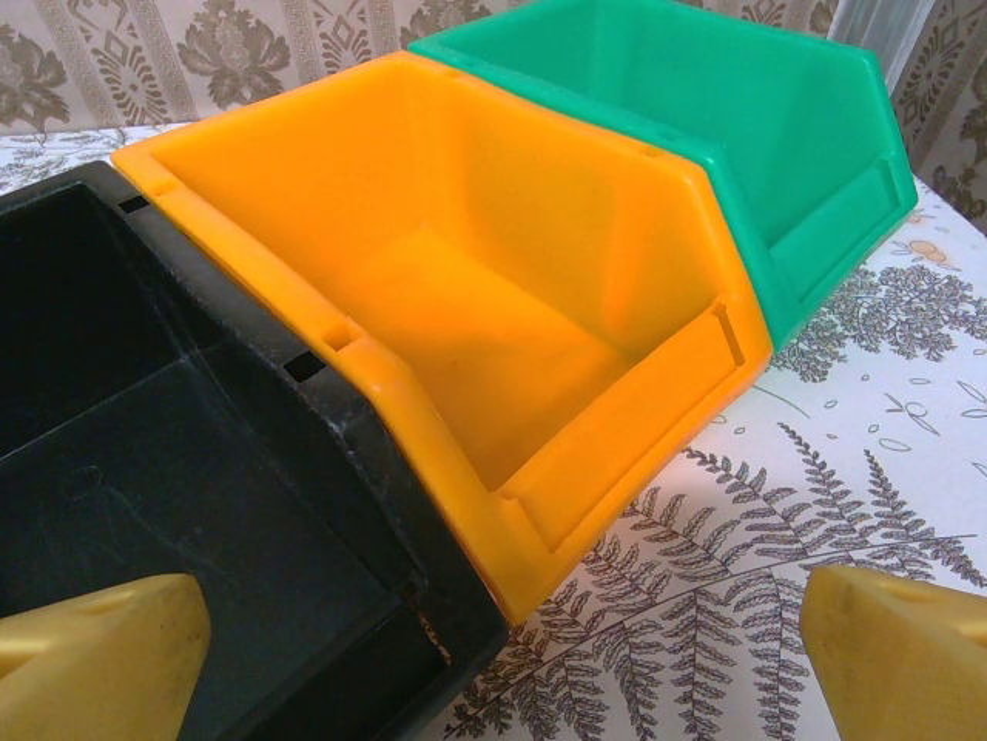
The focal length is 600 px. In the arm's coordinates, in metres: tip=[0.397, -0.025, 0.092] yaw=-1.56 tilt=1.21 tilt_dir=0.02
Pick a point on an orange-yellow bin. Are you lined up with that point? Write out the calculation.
Orange-yellow bin: at (522, 277)
Where the gripper would land if lowered vertically: (512, 730)
Gap right in the image: about 0.010 m
Gap up in the image: about 0.164 m
Image right, in the arm's axes = (cos(yaw), sin(yaw)) = (cos(-1.56), sin(-1.56)) = (0.011, -1.000)
Image up, in the arm's axes = (-sin(yaw), cos(yaw)) = (1.000, 0.011)
Move = gap right * image right + gap up * image up = 0.010 * (0.011, -1.000) + 0.164 * (1.000, 0.011) = (0.164, -0.008) m
New position = tip + move = (0.397, -0.025) + (0.164, -0.008) = (0.561, -0.033) m
Length of the move = sqrt(0.164^2 + (-0.008)^2) = 0.164 m
Lined up (within 0.02 m)? 0.164 >= 0.02, so no
